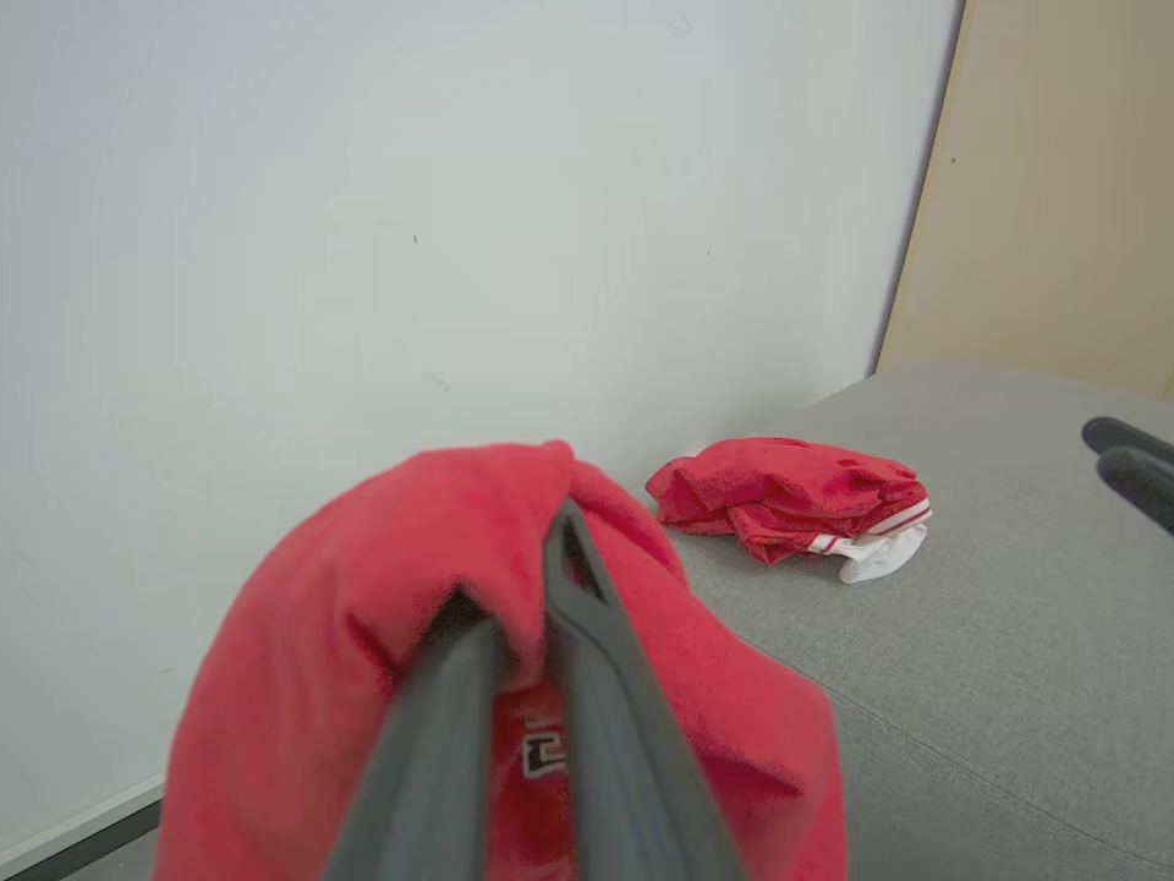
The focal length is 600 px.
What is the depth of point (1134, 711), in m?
0.374
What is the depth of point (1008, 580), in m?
0.480
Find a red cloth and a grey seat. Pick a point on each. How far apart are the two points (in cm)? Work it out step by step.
Red cloth: at (789, 493), depth ≈ 49.9 cm
Grey seat: at (1040, 671), depth ≈ 40.5 cm
Offset across the image ≈ 18.6 cm
Depth offset = 49.9 - 40.5 = 9.4 cm
Distance = sqrt(offset across the image^2 + depth offset^2) = sqrt(18.6^2 + 9.4^2) = 20.8 cm
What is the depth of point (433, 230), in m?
0.640
